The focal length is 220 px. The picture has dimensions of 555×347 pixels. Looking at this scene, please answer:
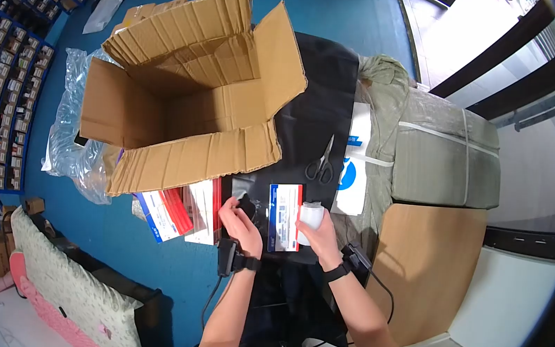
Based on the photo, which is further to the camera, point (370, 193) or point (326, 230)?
point (370, 193)

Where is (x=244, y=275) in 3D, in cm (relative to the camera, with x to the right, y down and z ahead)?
(-5.9, 19.9, 38.1)

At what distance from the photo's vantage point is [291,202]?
476mm

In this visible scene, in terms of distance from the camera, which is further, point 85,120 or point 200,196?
point 200,196

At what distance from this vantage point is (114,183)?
260 millimetres

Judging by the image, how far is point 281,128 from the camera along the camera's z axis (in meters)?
0.494

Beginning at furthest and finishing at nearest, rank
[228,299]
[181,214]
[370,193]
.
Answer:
[370,193] > [181,214] > [228,299]

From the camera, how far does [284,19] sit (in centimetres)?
23.5

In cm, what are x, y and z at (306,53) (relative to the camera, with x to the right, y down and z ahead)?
(8.0, -30.2, 48.5)

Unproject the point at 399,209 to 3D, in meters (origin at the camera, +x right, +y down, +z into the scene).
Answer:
(0.313, 0.098, 0.480)

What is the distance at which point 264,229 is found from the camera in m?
0.472

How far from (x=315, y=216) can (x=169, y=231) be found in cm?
29.9

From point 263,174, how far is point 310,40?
38.4 cm

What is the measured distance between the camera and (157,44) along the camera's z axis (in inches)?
10.94

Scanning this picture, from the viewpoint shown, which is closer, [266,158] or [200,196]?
[266,158]

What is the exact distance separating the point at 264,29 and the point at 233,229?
0.359 meters

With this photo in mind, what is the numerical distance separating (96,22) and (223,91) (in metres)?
2.135

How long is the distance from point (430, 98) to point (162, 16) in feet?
2.392

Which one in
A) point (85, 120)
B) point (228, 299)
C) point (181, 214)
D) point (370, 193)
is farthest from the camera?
point (370, 193)

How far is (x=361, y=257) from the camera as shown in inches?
15.38

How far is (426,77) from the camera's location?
3.998 ft

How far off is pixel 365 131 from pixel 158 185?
471 millimetres

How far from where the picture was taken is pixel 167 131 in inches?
17.33
